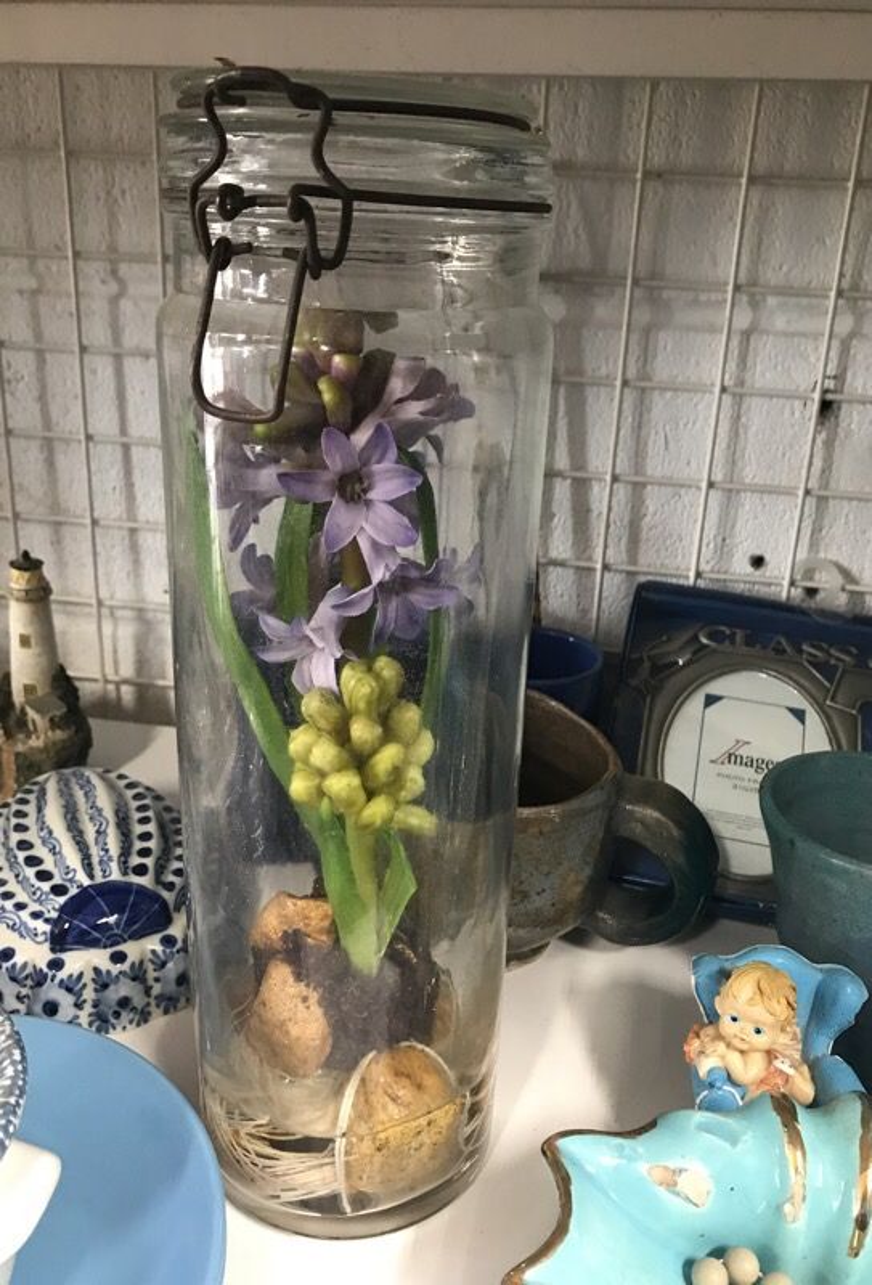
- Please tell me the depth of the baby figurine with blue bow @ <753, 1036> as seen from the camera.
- 535 millimeters
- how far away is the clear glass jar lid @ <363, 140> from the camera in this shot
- 468 millimeters
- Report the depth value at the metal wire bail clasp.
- 459 millimeters
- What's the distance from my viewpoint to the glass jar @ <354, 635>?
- 497 millimeters
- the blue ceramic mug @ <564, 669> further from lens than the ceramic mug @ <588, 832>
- yes
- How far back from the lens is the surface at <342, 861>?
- 513 millimeters
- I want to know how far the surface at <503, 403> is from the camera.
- 518 millimeters
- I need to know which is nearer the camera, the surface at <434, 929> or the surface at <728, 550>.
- the surface at <434, 929>
